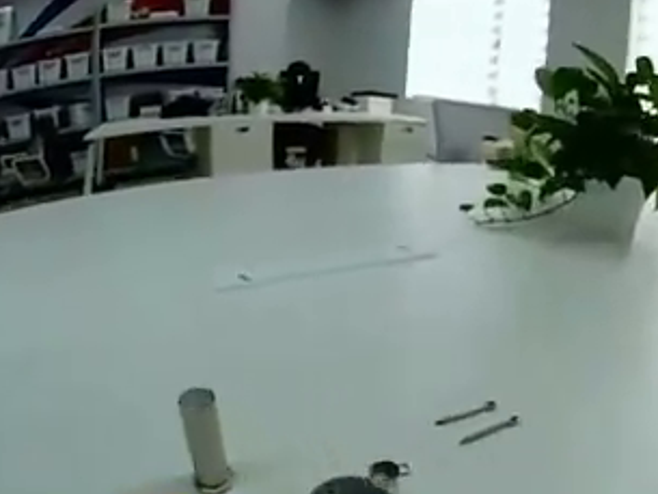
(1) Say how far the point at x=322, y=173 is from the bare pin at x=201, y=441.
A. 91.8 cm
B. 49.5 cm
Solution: A
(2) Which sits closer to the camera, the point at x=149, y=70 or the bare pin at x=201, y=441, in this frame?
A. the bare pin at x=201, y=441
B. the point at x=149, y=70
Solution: A
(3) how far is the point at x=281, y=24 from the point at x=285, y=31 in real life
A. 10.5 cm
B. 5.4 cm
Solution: A
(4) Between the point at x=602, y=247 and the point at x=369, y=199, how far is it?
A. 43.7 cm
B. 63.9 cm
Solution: A
